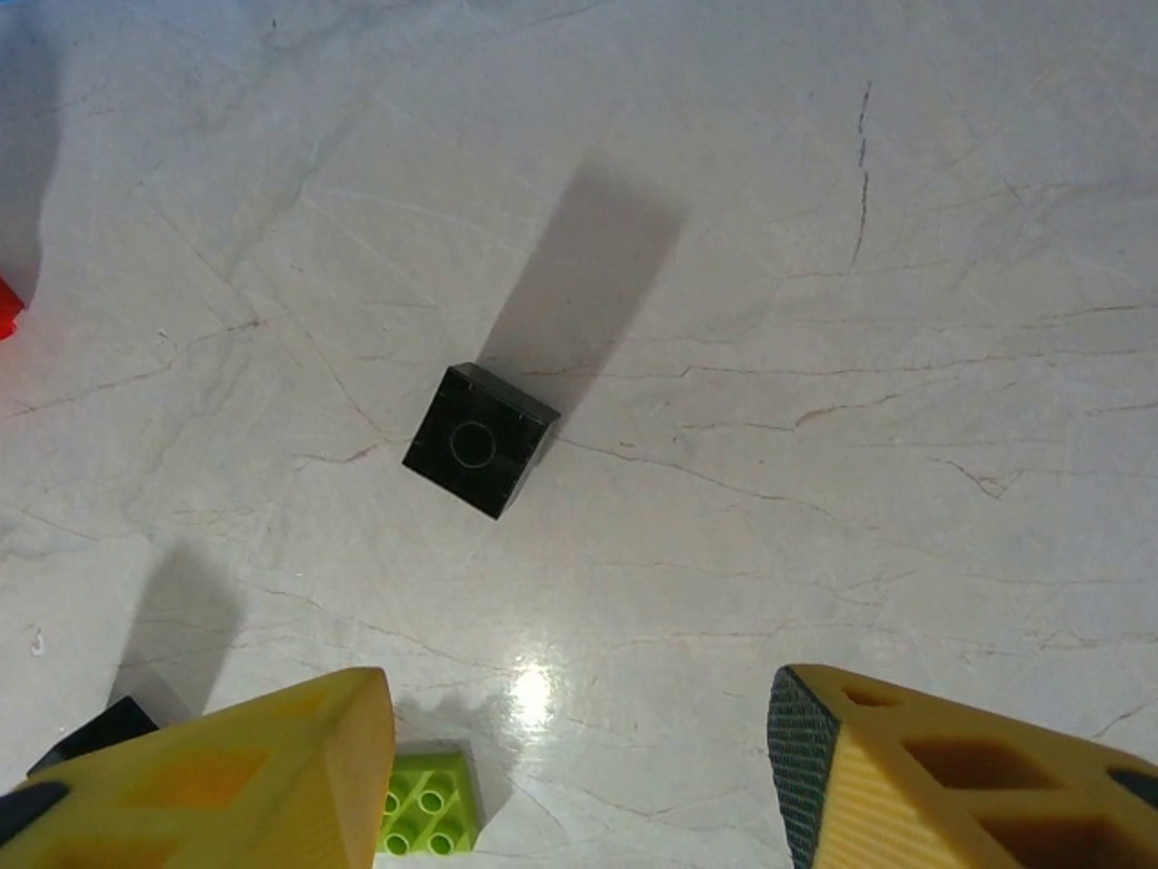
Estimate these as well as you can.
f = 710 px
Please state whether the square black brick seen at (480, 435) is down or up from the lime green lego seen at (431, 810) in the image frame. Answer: up
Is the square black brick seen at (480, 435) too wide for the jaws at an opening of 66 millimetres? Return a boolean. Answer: False
